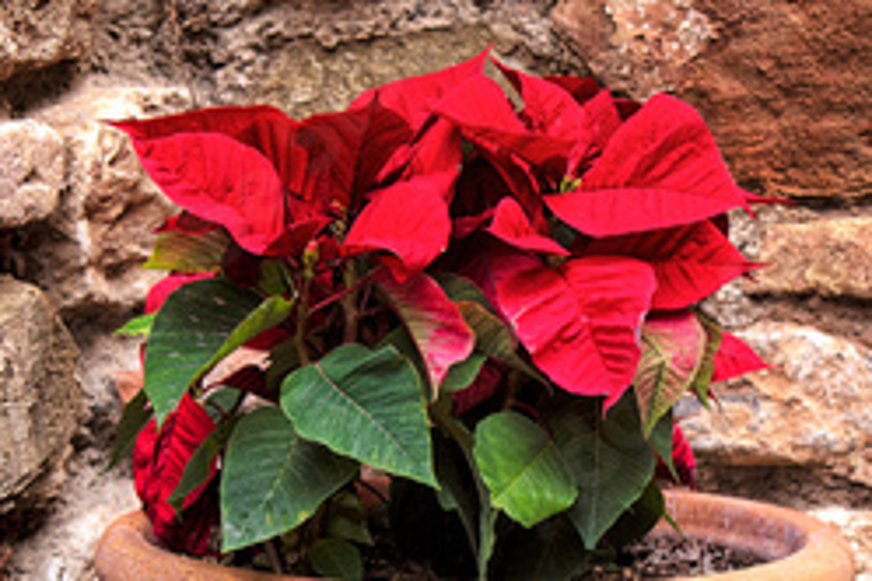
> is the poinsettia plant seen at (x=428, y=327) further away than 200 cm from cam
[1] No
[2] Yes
[1] No
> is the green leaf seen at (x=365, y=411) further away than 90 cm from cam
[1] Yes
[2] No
[1] Yes
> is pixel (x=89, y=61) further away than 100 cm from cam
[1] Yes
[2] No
[1] Yes
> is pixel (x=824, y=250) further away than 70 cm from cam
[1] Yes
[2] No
[1] Yes
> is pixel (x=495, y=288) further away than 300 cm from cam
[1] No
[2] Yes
[1] No
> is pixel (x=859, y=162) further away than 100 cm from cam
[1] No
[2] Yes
[2] Yes
